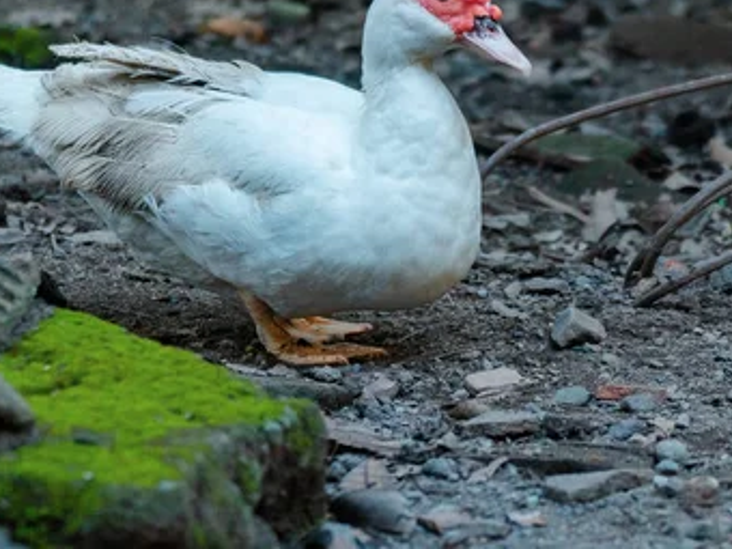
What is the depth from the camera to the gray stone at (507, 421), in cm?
381.2
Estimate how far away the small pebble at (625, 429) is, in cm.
382.4
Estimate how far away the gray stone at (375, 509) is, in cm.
334.4
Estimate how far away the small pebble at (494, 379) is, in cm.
414.5
